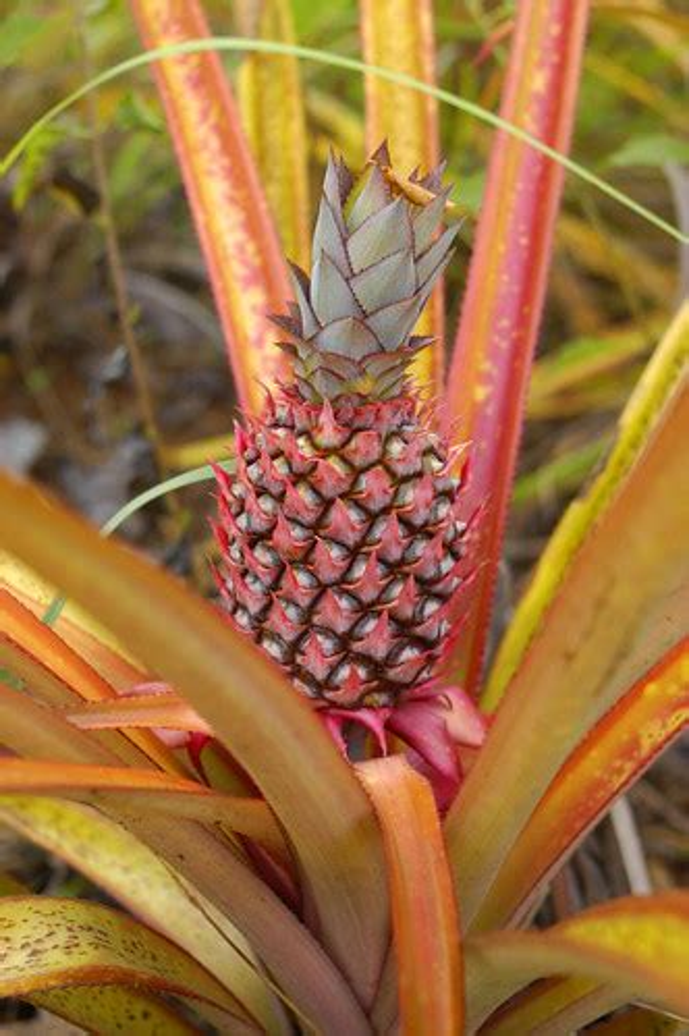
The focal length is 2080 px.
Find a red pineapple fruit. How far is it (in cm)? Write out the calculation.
Pixel: (353, 484)
Opposite edges: (341, 160), (341, 740)
Size in the image = 740 − 160 = 580 px
True size ≈ 22.9 cm
Distance from the camera = focal length × true size / size in the image = 2080 × 22.9 / 580 = 82.1 cm
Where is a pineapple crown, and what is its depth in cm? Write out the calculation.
Pixel: (366, 281)
Opposite edges: (333, 399), (387, 148)
Size in the image = √((387 − 333)² + (399 − 148)²) = 257 px
True size ≈ 9.6 cm
Distance from the camera = focal length × true size / size in the image = 2080 × 9.6 / 257 = 77.7 cm
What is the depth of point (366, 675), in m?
0.84
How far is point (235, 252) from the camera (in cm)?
99.5
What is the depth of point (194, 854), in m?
0.80
